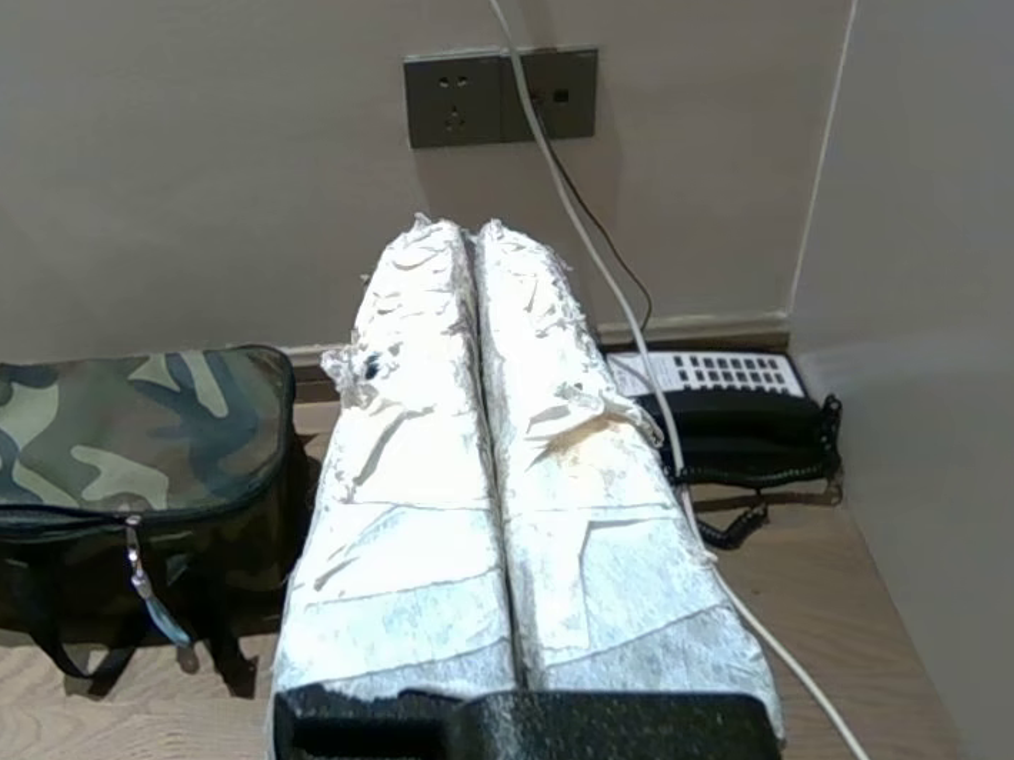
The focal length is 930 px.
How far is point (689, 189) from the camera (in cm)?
90.7
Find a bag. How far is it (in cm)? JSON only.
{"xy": [116, 500], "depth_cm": 76.7}
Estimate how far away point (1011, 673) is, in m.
0.634
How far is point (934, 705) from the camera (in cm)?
72.7
